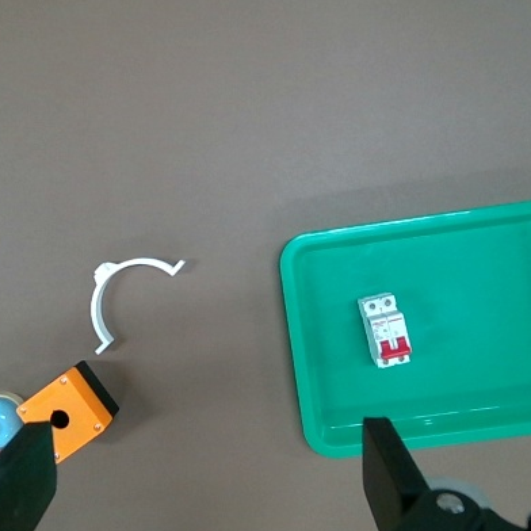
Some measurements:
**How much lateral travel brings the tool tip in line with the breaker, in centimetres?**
Around 17.0cm to the right.

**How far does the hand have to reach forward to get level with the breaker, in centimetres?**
Roughly 38.3cm.

